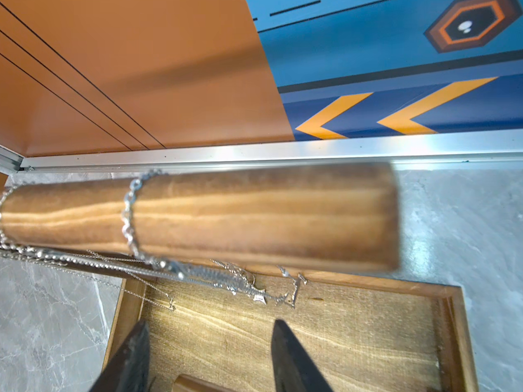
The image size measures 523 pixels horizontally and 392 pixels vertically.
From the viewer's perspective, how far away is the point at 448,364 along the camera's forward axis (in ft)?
0.761

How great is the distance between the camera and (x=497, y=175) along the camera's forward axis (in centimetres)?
27.5

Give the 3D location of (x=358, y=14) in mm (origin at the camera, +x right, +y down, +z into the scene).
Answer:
(65, -117, 200)

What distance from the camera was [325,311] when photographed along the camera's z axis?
27.2 centimetres

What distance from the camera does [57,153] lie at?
19.59 inches

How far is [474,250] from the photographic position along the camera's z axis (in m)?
0.262

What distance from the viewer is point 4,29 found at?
0.219m

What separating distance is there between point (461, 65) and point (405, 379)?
0.227 metres

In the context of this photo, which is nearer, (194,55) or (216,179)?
(216,179)

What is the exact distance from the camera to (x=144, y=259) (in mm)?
59

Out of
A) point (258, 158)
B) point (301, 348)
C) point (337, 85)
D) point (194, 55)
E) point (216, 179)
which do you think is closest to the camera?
point (216, 179)

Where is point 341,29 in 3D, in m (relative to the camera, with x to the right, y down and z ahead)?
(0.057, -0.115, 0.211)

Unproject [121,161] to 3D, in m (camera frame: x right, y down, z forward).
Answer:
(-0.235, -0.053, 0.426)

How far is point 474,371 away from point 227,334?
0.184 meters

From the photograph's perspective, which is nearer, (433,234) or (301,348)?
(301,348)

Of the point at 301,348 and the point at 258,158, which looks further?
the point at 258,158

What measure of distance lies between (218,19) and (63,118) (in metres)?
0.311

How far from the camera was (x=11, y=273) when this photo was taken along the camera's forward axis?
1.335 ft

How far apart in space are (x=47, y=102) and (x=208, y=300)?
1.066ft

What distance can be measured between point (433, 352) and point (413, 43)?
0.707 feet

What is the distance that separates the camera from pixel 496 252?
0.848ft

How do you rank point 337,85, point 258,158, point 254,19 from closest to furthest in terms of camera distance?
1. point 254,19
2. point 337,85
3. point 258,158

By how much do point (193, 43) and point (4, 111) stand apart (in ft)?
1.204
